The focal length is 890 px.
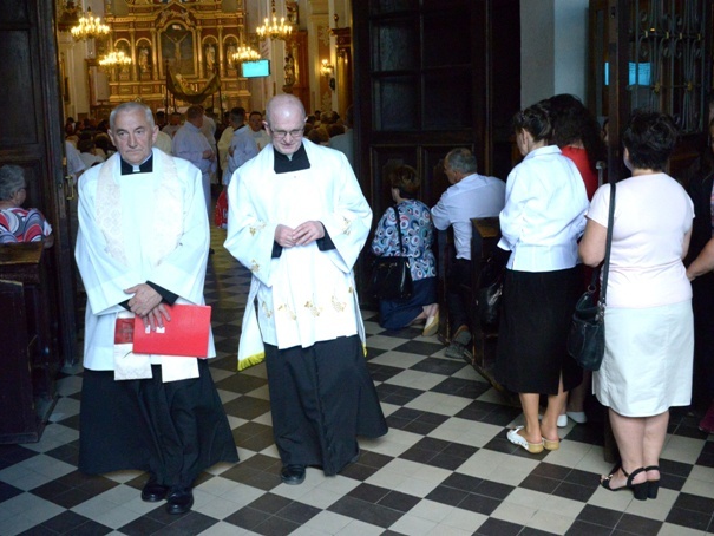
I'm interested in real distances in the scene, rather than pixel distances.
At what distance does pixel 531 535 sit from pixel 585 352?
74 centimetres

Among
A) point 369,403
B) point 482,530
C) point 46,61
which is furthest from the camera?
point 46,61

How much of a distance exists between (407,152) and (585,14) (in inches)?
71.9

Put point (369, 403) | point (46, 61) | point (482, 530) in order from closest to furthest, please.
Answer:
1. point (482, 530)
2. point (369, 403)
3. point (46, 61)

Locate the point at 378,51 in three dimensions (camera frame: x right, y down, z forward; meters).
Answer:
(0.17, -1.73, 7.10)

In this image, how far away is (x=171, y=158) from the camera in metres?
3.82

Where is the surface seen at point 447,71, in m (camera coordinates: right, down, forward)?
(0.69, -1.49, 6.75)

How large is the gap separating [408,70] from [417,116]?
1.20 feet

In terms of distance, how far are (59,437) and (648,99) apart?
3.52m

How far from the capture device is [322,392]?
4.02m

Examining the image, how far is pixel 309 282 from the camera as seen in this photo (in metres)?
3.93

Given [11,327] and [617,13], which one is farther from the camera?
[11,327]

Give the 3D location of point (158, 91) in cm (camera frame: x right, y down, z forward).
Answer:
(-609, -542, 2736)

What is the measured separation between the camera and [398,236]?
6291 millimetres

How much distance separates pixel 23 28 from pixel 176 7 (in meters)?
22.8

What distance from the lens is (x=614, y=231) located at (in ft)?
11.3

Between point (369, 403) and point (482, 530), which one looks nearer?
point (482, 530)

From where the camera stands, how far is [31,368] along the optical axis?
463cm

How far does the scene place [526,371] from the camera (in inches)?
162

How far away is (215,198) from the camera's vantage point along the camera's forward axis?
16238 mm

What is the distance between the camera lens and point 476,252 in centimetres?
527

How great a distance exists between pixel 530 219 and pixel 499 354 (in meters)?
0.69

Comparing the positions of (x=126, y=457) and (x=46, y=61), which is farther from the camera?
(x=46, y=61)
